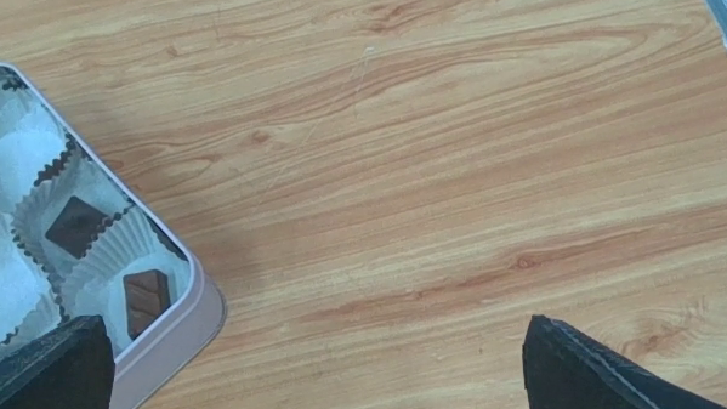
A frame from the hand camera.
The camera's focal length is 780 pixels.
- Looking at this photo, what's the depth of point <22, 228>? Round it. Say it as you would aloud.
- thirty-nine centimetres
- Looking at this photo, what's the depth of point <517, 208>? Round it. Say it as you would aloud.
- forty-one centimetres
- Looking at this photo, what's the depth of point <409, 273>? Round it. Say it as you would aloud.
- forty centimetres
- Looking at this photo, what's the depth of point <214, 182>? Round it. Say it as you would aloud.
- forty-three centimetres
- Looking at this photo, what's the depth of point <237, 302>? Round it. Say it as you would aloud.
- forty centimetres
